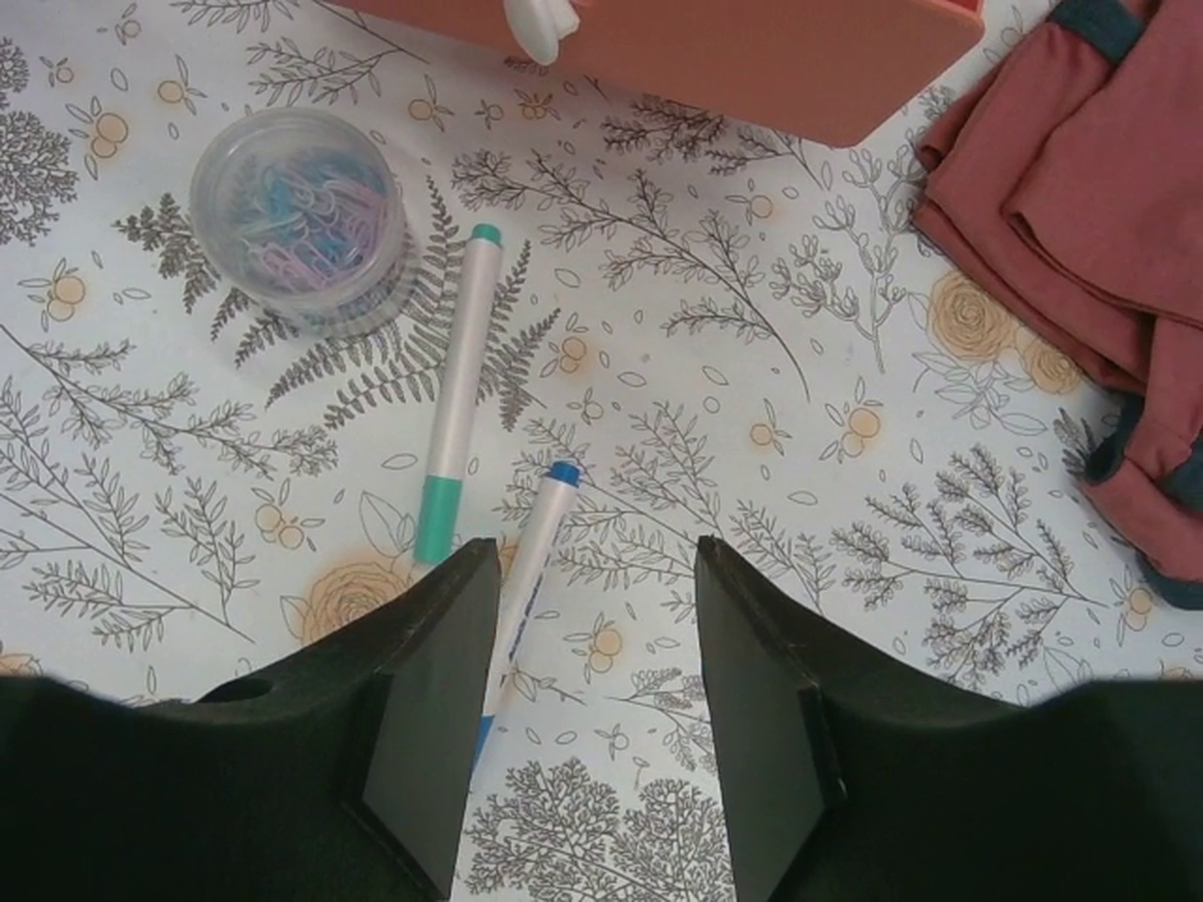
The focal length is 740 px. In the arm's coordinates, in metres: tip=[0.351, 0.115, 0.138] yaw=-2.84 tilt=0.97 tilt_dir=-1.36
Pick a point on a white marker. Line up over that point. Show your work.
White marker: pixel (557, 493)
Spot straight below the gripper: (558, 542)
Offset right in the picture ≈ 0.000 m
Offset up in the picture ≈ 0.017 m
Picture right, in the arm's axes = (cos(yaw), sin(yaw)) = (cos(-2.84), sin(-2.84)) = (-0.955, -0.297)
Picture up, in the arm's axes = (-sin(yaw), cos(yaw)) = (0.297, -0.955)
Move = offset right · picture right + offset up · picture up = 0.000 · (-0.955, -0.297) + 0.017 · (0.297, -0.955) = (0.005, -0.016) m
New position = tip + move = (0.351, 0.115) + (0.005, -0.016) = (0.356, 0.099) m
Length of the move = √(0.005² + (-0.016)²) = 0.017 m
Lined up before the move (within 0.02 m)? 0.017 < 0.02, so yes
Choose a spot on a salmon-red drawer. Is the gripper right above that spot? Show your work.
Salmon-red drawer: pixel (820, 70)
Spot straight below the gripper: (558, 542)
Offset right in the picture ≈ 0.059 m
Offset up in the picture ≈ 0.119 m
Picture right, in the arm's axes = (cos(yaw), sin(yaw)) = (cos(-2.84), sin(-2.84)) = (-0.955, -0.297)
Picture up, in the arm's axes = (-sin(yaw), cos(yaw)) = (0.297, -0.955)
Move = offset right · picture right + offset up · picture up = 0.059 · (-0.955, -0.297) + 0.119 · (0.297, -0.955) = (-0.021, -0.131) m
New position = tip + move = (0.351, 0.115) + (-0.021, -0.131) = (0.330, -0.016) m
Length of the move = √((-0.021)² + (-0.131)²) = 0.133 m
Lined up (within 0.02 m)? 0.133 ≥ 0.02, so no
